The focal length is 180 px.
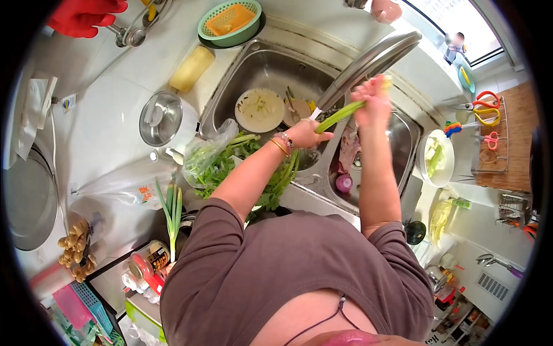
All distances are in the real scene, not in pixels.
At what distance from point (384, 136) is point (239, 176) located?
0.955ft

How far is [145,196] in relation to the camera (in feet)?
1.632

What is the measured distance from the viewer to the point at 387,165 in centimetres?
29.4

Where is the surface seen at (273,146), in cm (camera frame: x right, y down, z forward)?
(0.2, -4.8, 37.7)

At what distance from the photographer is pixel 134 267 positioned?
443 millimetres

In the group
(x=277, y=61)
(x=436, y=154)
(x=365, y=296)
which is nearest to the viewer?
(x=365, y=296)

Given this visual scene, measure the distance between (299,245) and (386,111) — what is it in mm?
288

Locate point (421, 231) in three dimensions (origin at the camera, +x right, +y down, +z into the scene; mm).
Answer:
(545, 226, 447)

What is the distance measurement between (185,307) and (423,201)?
80.0 cm

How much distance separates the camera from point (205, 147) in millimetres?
503

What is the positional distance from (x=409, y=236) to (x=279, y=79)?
2.722 ft

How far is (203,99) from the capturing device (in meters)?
0.538

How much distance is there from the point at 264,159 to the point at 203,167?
23.6cm

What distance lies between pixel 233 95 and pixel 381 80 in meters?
0.517

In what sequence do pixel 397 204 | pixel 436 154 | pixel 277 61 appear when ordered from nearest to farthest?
pixel 397 204, pixel 436 154, pixel 277 61

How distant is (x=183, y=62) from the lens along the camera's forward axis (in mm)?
467

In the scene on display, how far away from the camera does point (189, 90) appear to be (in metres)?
0.535

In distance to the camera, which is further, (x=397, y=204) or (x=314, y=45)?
(x=314, y=45)

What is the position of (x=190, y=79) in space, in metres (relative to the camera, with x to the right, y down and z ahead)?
(-0.278, -0.303, 0.491)

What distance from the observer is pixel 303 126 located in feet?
1.300

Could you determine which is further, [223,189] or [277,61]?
[277,61]

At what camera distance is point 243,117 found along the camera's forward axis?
0.655 m

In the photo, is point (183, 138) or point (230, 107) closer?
point (183, 138)
